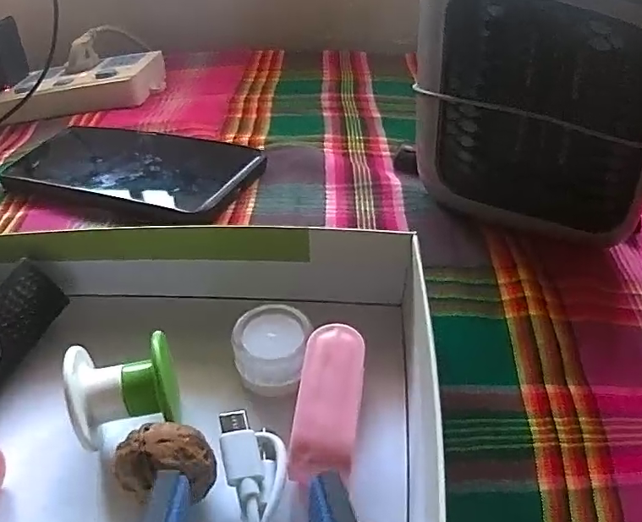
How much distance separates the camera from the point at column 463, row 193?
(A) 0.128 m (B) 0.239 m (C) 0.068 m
B
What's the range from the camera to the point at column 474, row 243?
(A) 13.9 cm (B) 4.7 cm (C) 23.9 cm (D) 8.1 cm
C
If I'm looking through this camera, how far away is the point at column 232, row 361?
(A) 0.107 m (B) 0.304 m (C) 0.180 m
C
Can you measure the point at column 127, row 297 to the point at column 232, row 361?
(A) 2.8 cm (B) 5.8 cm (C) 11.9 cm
B
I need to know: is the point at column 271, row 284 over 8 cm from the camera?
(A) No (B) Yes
B
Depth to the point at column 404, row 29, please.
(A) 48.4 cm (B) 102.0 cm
A
